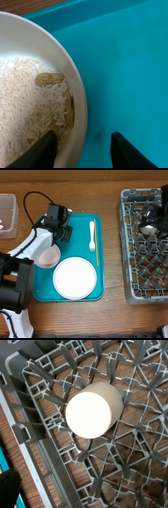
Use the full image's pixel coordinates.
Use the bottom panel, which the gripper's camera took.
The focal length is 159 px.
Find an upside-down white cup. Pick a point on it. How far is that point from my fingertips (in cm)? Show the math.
Where the fingertips would meet: pixel (93, 477), depth: about 9.5 cm
Upside-down white cup: pixel (94, 410), depth: about 18.3 cm
Ahead = object depth - fingertip depth = 18.3 - 9.5 = 8.8 cm
Right of the fingertips: about 0.1 cm
Down from the fingertips: about -4.5 cm
Straight-line distance = sqrt(ahead^2 + right^2 + down^2) = sqrt(8.8^2 + 0.1^2 + (-4.5)^2) = 9.9 cm
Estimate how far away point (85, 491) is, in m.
0.292
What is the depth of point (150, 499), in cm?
26.9
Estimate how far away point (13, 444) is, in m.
0.324
